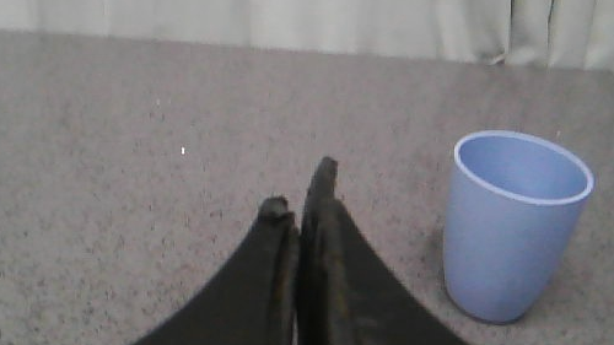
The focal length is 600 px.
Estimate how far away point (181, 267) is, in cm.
41.0
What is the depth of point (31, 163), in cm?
50.6
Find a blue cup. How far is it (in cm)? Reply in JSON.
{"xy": [509, 254], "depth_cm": 34.8}
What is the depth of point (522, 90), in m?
0.731
